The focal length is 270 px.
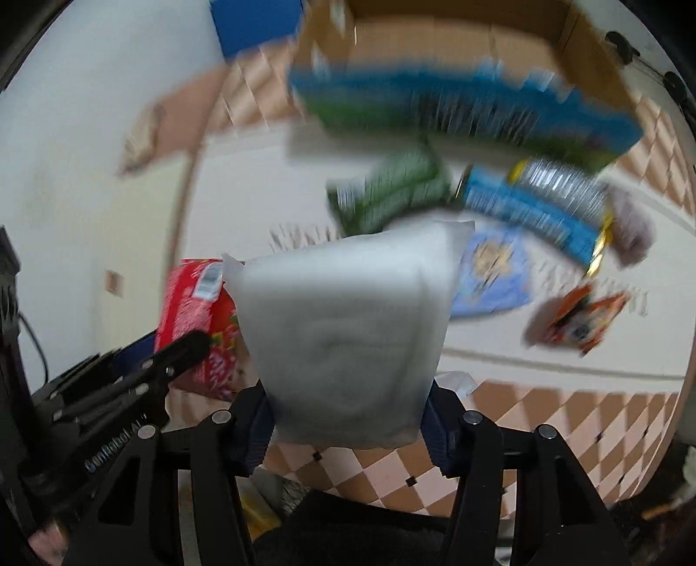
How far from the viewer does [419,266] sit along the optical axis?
73 millimetres

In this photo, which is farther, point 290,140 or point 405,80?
point 290,140

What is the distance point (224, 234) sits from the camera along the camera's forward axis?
342 millimetres

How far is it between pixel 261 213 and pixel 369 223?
5.91 inches

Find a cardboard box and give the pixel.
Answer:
(457, 39)

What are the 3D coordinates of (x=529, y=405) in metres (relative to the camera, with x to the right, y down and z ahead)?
(0.200, 0.119, 0.224)

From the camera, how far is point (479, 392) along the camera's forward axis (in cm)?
24.4

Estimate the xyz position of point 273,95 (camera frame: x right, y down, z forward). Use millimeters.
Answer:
(-112, -311, 320)

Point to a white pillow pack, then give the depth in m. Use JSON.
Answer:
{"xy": [348, 330], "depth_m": 0.079}

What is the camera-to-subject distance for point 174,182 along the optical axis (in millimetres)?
387

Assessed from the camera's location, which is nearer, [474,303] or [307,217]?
[474,303]

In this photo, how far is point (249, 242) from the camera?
0.33 meters

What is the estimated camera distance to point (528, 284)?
22.7cm

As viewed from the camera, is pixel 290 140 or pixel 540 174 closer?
pixel 540 174

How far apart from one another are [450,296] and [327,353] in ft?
0.14

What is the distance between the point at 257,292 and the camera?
0.08 metres

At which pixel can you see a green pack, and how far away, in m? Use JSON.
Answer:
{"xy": [391, 191], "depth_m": 0.242}

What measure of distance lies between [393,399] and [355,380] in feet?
0.06

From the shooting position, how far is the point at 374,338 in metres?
0.08

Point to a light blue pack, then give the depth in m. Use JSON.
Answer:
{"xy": [491, 270], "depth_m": 0.239}

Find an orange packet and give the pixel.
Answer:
(578, 314)

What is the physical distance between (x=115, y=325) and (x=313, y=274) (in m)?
0.67
